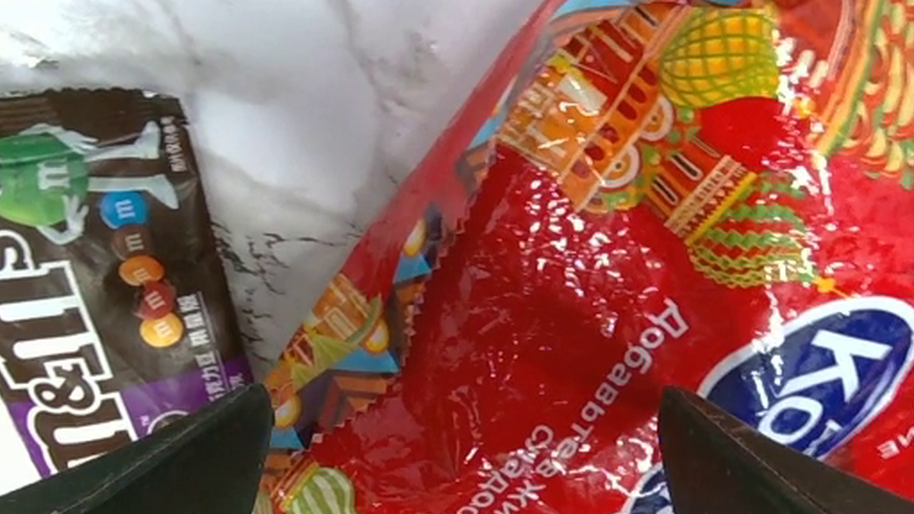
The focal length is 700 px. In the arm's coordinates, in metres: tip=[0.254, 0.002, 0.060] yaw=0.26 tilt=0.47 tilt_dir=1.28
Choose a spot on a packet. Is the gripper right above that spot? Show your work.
Packet: at (748, 172)
Going straight down, the gripper lands at: (460, 401)
Error right in the image ≈ 0.051 m
Error up in the image ≈ 0.051 m
Image right, in the arm's axes = (cos(yaw), sin(yaw)) = (cos(0.26), sin(0.26)) = (0.966, 0.257)
Image up, in the arm's axes = (-sin(yaw), cos(yaw)) = (-0.257, 0.966)
Move = error right * image right + error up * image up = 0.051 * (0.966, 0.257) + 0.051 * (-0.257, 0.966) = (0.036, 0.062) m
Target = tip + move = (0.254, 0.002) + (0.036, 0.062) = (0.290, 0.064) m
Distance to move = sqrt(0.036^2 + 0.062^2) = 0.072 m
Lined up (within 0.02 m)? 0.072 >= 0.02, so no
